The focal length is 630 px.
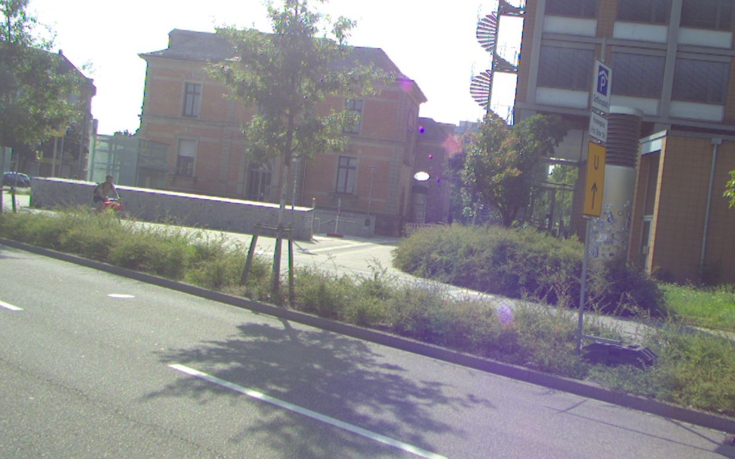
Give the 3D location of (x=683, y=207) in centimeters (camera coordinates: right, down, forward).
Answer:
(1007, -68, 1900)

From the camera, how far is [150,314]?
8.68 metres

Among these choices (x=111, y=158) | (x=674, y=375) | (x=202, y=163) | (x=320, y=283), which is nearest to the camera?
(x=674, y=375)

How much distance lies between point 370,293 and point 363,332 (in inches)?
63.3

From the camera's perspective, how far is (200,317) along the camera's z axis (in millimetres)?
8891

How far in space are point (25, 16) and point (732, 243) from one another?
70.8 feet

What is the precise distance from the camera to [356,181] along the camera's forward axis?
46016 millimetres

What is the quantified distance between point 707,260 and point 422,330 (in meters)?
14.3

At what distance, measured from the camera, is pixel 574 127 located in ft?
109

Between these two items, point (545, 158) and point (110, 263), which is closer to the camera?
point (110, 263)

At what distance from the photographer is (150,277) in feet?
38.7

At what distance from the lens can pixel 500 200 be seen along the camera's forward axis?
91.3ft

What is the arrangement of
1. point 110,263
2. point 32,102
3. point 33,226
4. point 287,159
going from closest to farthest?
point 287,159 < point 110,263 < point 33,226 < point 32,102

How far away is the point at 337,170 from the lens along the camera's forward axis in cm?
4646

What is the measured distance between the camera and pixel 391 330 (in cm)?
882

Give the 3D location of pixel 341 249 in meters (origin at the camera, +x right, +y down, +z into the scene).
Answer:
(-0.96, 0.76, 25.14)

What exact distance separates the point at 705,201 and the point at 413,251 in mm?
9693

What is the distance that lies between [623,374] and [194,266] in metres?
8.94

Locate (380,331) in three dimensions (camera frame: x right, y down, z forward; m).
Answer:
(0.20, 1.37, 8.82)

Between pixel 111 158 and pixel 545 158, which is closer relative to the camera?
pixel 545 158

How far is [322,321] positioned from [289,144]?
10.6 feet

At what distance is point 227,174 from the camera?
156ft

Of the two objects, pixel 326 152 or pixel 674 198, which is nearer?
pixel 326 152
